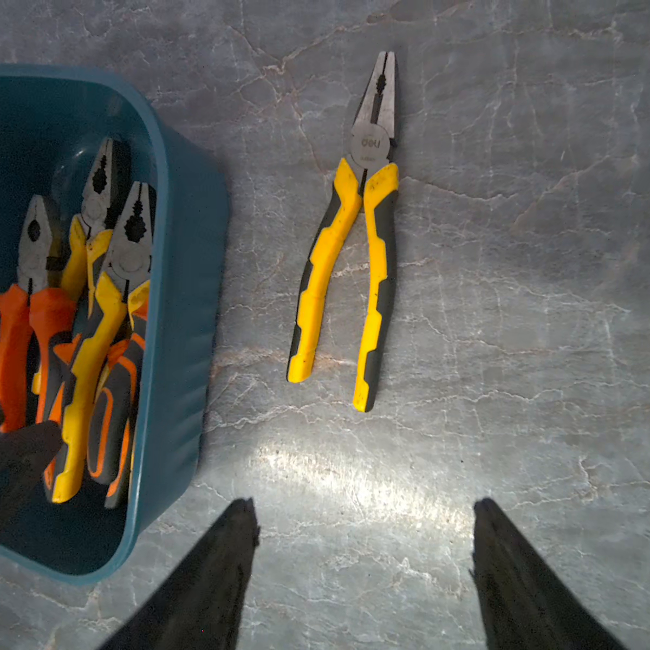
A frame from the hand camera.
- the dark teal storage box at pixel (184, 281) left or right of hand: left
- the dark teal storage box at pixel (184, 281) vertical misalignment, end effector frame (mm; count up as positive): 19
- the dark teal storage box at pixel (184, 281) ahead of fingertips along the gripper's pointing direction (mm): 113
